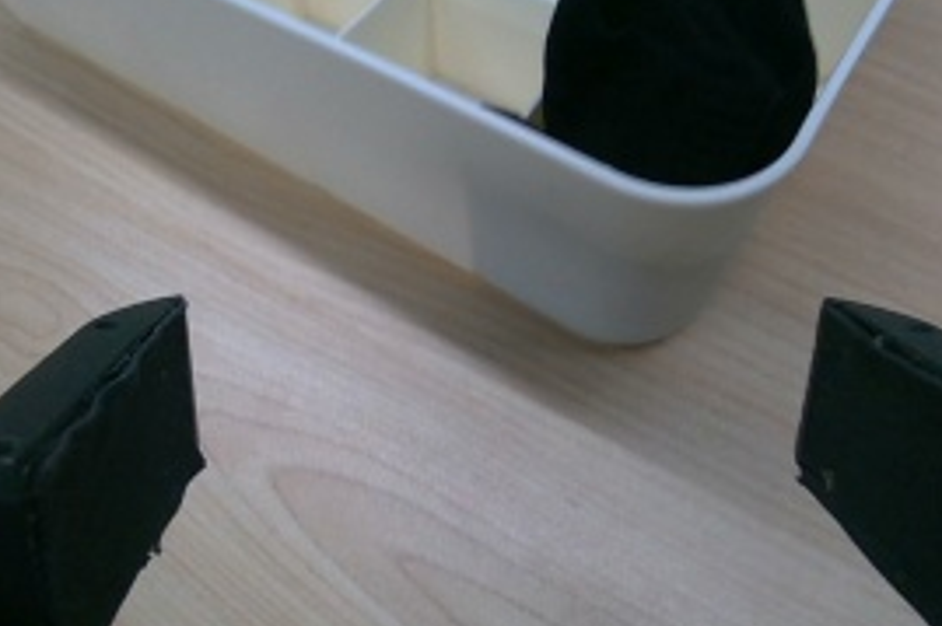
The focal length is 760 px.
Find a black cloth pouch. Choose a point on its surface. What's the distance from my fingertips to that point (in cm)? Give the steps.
Where the fingertips would meet: pixel (489, 330), depth ~ 11.2 cm
Black cloth pouch: pixel (681, 57), depth ~ 16.1 cm
Forward = object depth - fingertip depth = 16.1 - 11.2 = 4.9 cm
Right of the fingertips ~ 4.4 cm
Down from the fingertips ~ -5.5 cm
Straight-line distance = sqrt(forward**2 + right**2 + down**2) = sqrt(4.9**2 + 4.4**2 + (-5.5)**2) = 8.6 cm
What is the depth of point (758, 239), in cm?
21.8
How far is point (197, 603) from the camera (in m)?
0.181
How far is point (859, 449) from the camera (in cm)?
8.2
